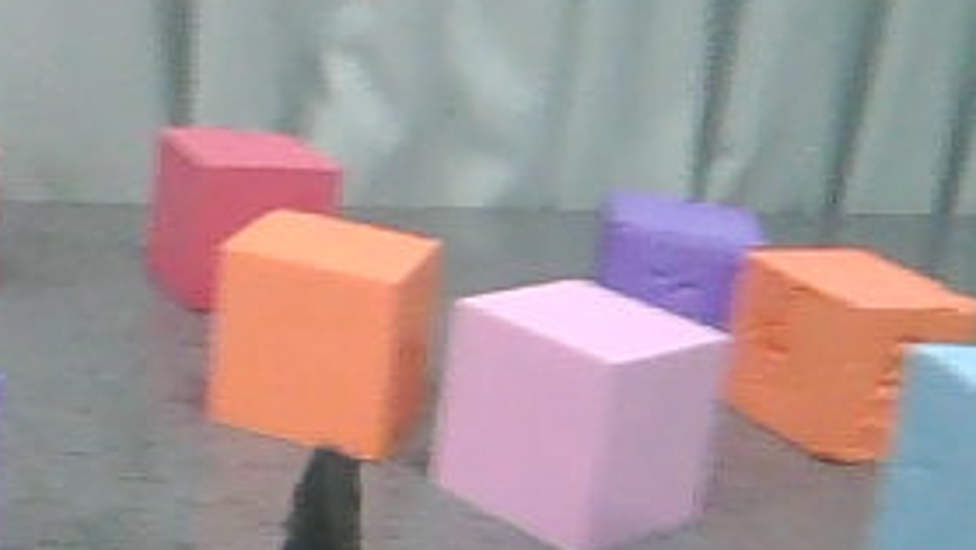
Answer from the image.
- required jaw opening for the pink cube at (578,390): 8.4 centimeters
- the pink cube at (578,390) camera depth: 49.4 centimeters
